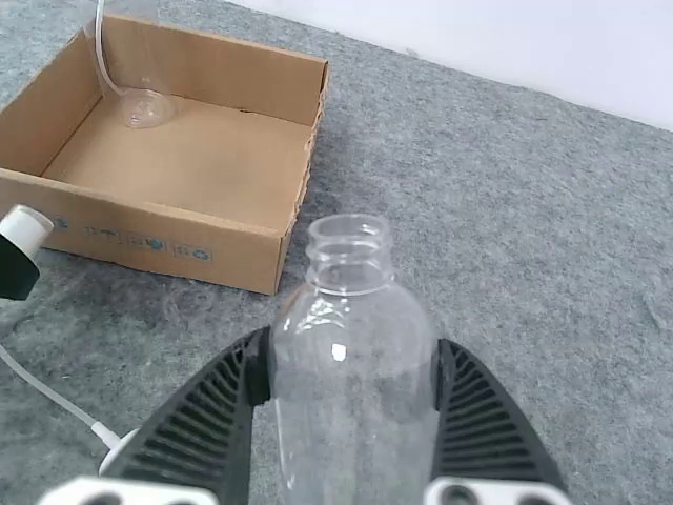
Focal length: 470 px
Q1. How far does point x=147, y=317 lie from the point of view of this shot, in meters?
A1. about 0.277 meters

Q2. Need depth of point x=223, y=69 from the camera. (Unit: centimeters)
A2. about 37.7 centimeters

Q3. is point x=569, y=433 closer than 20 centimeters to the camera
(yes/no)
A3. no

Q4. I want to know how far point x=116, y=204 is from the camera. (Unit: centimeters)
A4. about 24.8 centimeters

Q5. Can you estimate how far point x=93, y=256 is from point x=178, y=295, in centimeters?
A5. about 5.5 centimeters

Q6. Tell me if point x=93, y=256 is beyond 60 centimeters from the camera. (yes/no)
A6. no

